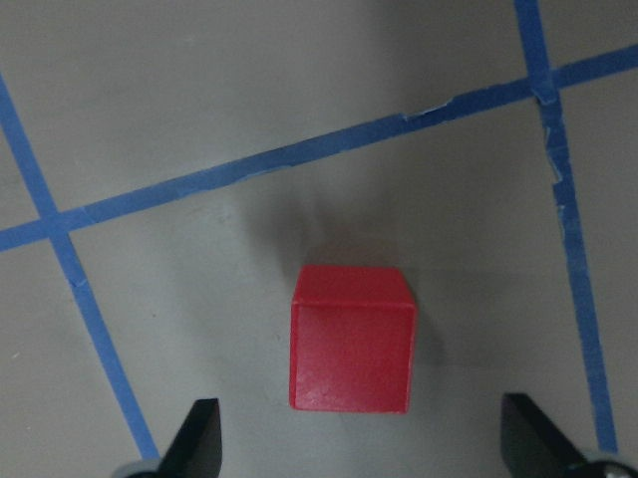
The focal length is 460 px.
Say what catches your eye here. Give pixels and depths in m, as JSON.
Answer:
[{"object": "red block", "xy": [352, 339], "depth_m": 0.184}]

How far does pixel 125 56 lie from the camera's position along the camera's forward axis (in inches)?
8.09

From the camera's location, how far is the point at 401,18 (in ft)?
0.653

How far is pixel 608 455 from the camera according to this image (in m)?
0.246

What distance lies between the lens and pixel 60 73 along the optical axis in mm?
208

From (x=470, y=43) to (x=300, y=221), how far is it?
10.9 cm

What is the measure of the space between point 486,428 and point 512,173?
0.135m

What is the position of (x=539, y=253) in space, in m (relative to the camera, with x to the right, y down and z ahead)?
(0.104, 0.006, 0.221)

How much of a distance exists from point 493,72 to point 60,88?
7.65 inches

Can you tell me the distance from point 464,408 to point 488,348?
0.036 metres

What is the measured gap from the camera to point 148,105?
21.0 cm

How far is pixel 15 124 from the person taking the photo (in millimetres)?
213

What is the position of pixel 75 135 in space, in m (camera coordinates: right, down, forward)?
(-0.114, -0.049, 0.214)

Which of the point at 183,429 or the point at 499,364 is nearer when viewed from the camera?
the point at 183,429

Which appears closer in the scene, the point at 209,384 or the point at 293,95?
the point at 293,95

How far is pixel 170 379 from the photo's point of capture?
0.799ft

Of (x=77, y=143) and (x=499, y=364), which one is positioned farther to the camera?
(x=499, y=364)

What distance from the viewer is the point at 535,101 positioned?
0.205 m
